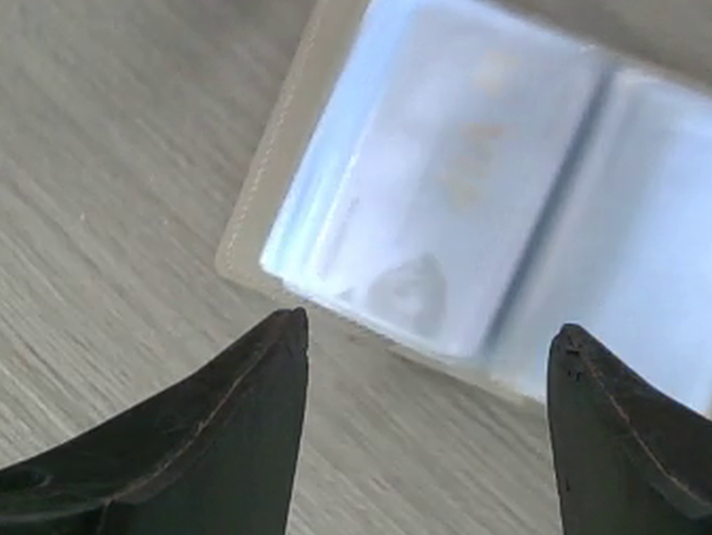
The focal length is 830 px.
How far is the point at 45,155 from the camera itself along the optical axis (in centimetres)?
26.1

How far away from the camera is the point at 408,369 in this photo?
9.63 inches

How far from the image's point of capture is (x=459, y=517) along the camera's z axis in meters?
0.245

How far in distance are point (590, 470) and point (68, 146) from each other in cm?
20.4

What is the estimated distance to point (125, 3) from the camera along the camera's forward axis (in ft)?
0.829

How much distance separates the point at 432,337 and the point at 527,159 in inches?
2.20

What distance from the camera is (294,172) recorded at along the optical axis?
244 millimetres

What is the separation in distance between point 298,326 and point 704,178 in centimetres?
13.0

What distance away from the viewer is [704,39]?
0.221 m

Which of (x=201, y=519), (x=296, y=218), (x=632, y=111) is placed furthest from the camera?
(x=296, y=218)

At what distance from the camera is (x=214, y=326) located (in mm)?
255

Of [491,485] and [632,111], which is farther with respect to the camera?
[491,485]

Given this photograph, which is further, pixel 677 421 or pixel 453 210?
pixel 453 210

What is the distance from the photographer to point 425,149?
228mm

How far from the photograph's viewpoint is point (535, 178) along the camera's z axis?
8.79 inches

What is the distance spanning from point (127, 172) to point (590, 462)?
0.189 metres

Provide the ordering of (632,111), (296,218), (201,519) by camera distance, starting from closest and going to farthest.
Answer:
(201,519) → (632,111) → (296,218)

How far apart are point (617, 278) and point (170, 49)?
0.147 m

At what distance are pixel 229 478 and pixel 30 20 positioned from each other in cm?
20.7

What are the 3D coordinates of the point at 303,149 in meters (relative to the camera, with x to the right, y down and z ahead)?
(-0.015, -0.035, 0.244)

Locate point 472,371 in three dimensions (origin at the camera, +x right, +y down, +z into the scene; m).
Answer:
(0.034, 0.030, 0.238)

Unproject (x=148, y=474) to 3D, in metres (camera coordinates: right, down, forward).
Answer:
(-0.019, 0.020, 0.081)

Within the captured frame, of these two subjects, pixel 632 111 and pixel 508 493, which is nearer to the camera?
pixel 632 111
